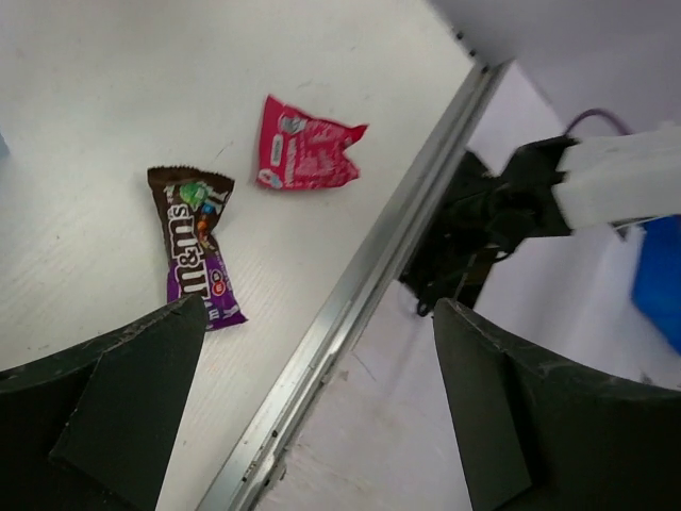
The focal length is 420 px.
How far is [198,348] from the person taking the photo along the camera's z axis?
5.71 inches

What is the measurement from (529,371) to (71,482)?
0.291ft

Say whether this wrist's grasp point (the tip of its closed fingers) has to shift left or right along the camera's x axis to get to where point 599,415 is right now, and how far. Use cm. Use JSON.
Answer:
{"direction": "right", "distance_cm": 4.2}

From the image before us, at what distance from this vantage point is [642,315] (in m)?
0.698

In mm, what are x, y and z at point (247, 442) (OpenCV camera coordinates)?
(-69, 148, 338)

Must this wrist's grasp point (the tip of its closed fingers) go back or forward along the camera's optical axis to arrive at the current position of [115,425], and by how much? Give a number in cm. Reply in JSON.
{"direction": "back", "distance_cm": 5.9}

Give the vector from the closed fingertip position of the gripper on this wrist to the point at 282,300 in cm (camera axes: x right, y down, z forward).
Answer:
(-3.9, 1.9, 21.9)

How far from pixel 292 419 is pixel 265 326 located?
85 mm

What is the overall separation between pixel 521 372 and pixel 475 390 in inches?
1.10

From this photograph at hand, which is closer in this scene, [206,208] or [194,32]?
[206,208]

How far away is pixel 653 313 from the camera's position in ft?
2.298

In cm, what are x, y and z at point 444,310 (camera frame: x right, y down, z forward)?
(3.7, 1.7, 13.7)

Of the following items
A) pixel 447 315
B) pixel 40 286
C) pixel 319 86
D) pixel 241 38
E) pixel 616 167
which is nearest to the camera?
pixel 447 315

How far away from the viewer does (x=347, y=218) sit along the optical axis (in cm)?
41.4

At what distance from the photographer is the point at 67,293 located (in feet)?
0.942

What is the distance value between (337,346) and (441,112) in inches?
12.26

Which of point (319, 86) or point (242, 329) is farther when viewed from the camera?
point (319, 86)

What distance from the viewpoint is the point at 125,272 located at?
30.7 cm

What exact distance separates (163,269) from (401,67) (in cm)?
35.2

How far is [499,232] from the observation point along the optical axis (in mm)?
388

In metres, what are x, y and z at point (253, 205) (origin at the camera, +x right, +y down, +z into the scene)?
(-0.069, -0.047, 0.366)

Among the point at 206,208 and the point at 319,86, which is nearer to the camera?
the point at 206,208

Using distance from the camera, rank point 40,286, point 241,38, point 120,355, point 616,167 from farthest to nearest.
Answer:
point 241,38, point 616,167, point 40,286, point 120,355

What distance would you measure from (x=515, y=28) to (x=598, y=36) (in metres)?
0.099

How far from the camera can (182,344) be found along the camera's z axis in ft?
0.423

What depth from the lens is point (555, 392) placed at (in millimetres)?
68

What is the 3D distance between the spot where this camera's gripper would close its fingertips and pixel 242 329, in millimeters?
213
